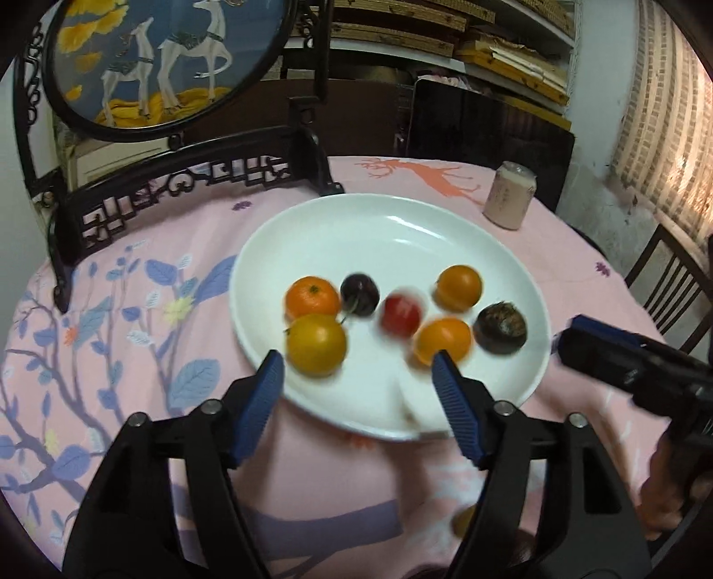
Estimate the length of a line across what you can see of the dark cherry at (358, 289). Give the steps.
Actual size: about 3.3 cm
Edge pixels: (357, 272), (362, 318)
Size in pixels = sqrt((362 - 357)^2 + (318 - 272)^2) = 46 px
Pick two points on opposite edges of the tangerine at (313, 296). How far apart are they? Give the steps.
Actual size: about 3.6 cm
Edge pixels: (284, 301), (338, 293)
Size in pixels = sqrt((338 - 284)^2 + (301 - 293)^2) = 55 px
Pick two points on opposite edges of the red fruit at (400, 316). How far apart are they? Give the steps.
Actual size: about 3.0 cm
Edge pixels: (392, 337), (409, 294)
Size in pixels = sqrt((409 - 392)^2 + (337 - 294)^2) = 46 px
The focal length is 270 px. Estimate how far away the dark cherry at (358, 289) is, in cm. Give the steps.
Depth = focal length * actual size / size in pixels = 270 * 3.3 / 46 = 19.4 cm
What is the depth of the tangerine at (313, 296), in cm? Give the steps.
Depth = focal length * actual size / size in pixels = 270 * 3.6 / 55 = 17.7 cm
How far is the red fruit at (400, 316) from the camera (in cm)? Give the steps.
Depth = focal length * actual size / size in pixels = 270 * 3.0 / 46 = 17.6 cm
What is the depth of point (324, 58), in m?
0.266
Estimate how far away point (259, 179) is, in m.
0.336
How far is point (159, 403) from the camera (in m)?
0.132
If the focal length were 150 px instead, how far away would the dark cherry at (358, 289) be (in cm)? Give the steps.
Depth = focal length * actual size / size in pixels = 150 * 3.3 / 46 = 10.8 cm
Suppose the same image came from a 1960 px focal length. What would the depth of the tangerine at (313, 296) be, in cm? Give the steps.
Depth = focal length * actual size / size in pixels = 1960 * 3.6 / 55 = 128.3 cm
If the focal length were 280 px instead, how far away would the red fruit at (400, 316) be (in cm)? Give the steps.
Depth = focal length * actual size / size in pixels = 280 * 3.0 / 46 = 18.3 cm
